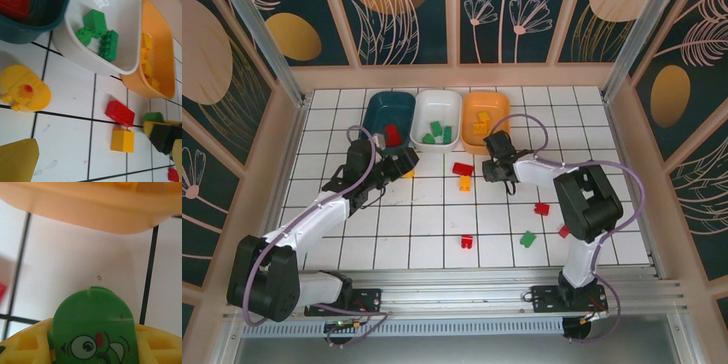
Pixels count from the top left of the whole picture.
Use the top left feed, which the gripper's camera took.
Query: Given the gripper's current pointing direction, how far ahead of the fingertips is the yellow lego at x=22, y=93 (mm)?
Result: about 85 mm
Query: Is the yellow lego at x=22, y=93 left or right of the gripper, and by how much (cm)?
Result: left: 9.5 cm
